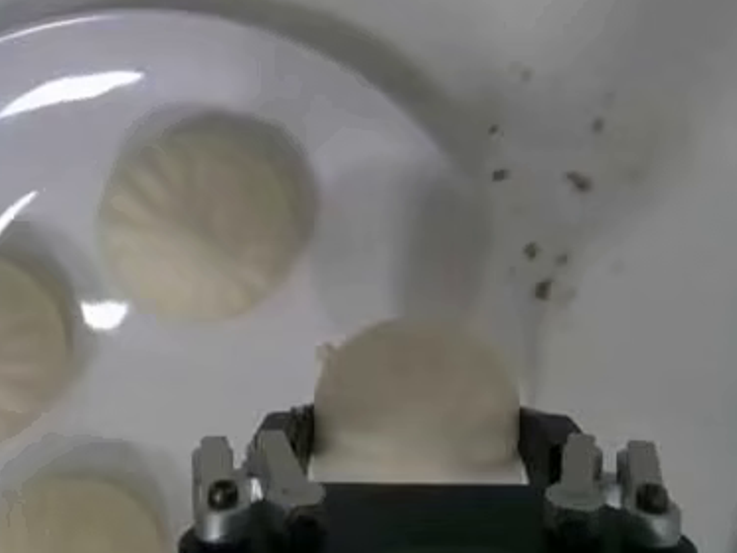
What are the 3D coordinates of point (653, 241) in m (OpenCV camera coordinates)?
(0.153, -0.019, 0.343)

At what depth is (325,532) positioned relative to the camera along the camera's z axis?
0.147m

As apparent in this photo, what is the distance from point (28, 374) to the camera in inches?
11.12

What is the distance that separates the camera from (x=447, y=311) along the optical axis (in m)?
0.311

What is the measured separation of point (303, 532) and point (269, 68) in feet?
0.676

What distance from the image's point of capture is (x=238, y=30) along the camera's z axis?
11.10 inches

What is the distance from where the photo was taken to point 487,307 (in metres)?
0.312

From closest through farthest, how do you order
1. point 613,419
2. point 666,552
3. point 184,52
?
1. point 666,552
2. point 184,52
3. point 613,419

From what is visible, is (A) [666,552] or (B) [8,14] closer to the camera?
(A) [666,552]

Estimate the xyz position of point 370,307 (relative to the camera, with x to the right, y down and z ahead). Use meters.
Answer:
(0.001, 0.015, 0.312)

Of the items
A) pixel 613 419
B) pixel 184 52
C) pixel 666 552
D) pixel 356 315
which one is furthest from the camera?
pixel 613 419

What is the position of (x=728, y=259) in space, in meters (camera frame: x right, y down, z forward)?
(0.199, -0.009, 0.351)

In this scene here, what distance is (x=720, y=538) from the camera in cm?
36.6

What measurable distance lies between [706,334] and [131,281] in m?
0.303

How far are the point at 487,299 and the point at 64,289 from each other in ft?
0.656

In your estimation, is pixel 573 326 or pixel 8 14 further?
pixel 573 326

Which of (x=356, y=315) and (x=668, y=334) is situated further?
(x=668, y=334)

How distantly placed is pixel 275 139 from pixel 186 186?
0.045 meters

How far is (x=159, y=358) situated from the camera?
0.303 m

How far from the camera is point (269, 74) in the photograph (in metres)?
0.285

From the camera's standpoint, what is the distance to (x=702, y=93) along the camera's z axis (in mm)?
339

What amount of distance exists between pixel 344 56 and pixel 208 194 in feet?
0.302

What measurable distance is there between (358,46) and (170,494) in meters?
0.231
